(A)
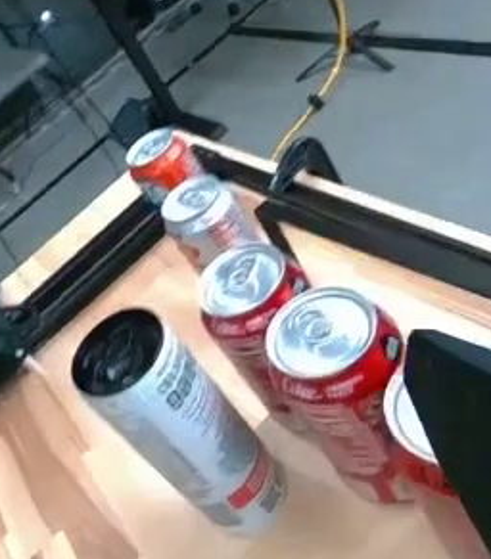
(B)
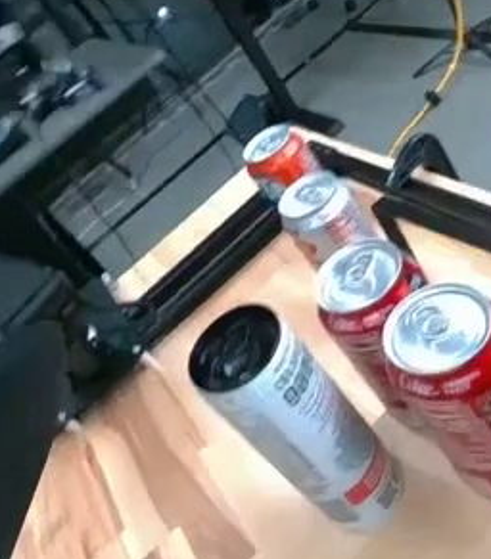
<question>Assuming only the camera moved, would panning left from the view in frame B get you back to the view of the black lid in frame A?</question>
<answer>no</answer>
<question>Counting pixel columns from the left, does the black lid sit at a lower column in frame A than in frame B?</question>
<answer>yes</answer>
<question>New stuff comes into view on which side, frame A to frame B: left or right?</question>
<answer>left</answer>
